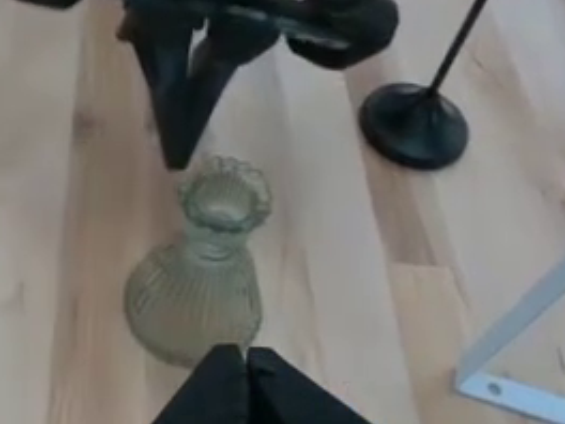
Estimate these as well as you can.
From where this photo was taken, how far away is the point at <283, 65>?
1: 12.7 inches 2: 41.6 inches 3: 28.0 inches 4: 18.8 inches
4
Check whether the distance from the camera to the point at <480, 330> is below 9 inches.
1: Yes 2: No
2
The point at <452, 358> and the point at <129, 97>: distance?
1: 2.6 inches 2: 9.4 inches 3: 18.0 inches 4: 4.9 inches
2
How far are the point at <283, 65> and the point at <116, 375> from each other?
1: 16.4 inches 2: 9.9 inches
2
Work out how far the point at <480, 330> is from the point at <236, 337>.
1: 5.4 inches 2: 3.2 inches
1
